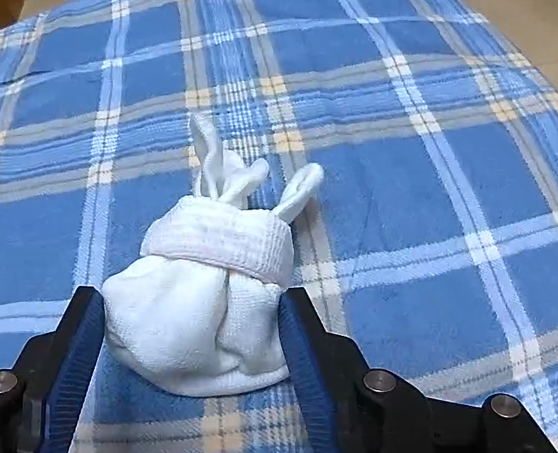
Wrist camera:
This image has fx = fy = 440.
- How far is the spot at pixel <161, 187> from where the picture was taken? Tell me briefly.
- It's roughly 0.173m from the lens.
- Estimate how far from the lens the spot at pixel <384, 263> is. Tell me briefly.
- Roughly 0.152m from the viewpoint.
- The spot at pixel <10, 228> — depth? Tell me briefly.
- Close to 0.164m.
- Is the spot at pixel <553, 97> more in the foreground than the spot at pixel <161, 235>? (yes/no)
- No
- Which is nearest the camera out of the spot at pixel <83, 442> and the spot at pixel <66, 202>? Tell me briefly.
- The spot at pixel <83, 442> is closer.
- Using depth, how far is the spot at pixel <83, 442> from the spot at pixel <161, 187>? Tell me briefly.
- The distance is about 0.104m.
- Using depth, how far is the spot at pixel <66, 202> from the spot at pixel <161, 235>? Tell me briefly.
- Looks like 0.077m.
